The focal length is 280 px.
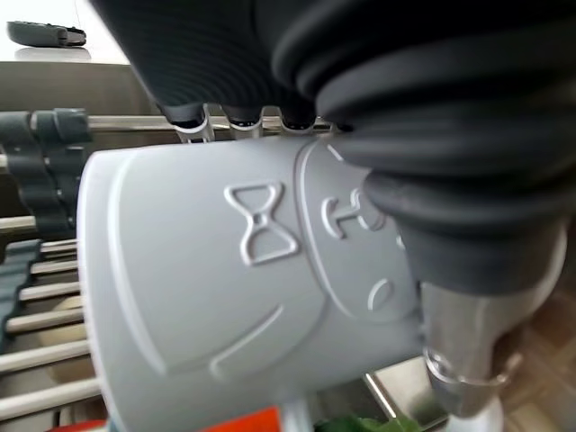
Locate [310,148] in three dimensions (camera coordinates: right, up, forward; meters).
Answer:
(0.005, 0.024, 0.078)

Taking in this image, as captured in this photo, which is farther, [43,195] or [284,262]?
[43,195]

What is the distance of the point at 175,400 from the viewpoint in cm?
5.8

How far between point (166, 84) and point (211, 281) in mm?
57

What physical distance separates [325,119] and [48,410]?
0.139 metres

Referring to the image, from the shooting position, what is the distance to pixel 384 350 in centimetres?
7.3

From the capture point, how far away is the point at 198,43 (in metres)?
0.065

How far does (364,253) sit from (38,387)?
0.136m

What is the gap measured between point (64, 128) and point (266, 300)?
0.521 ft

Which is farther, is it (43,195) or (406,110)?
(43,195)

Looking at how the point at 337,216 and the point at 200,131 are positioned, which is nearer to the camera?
the point at 337,216

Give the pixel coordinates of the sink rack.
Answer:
[36,297]

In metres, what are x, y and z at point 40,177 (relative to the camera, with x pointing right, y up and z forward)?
(-0.133, 0.029, 0.148)

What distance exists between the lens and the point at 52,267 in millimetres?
152

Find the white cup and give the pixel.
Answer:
(233, 287)

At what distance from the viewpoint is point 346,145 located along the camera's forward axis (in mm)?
63

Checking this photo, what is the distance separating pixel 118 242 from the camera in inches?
2.38

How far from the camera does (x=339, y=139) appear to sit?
0.218ft

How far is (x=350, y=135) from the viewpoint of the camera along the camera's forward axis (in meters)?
0.064
